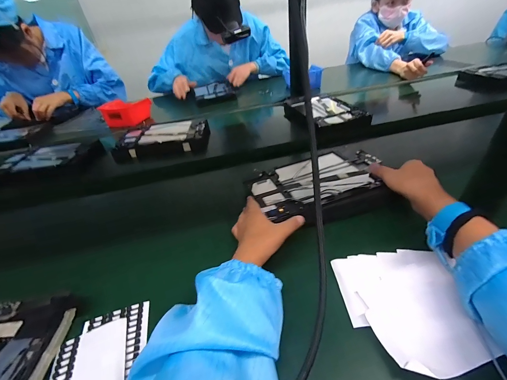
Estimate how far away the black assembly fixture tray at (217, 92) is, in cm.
95.7
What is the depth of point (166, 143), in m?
0.665
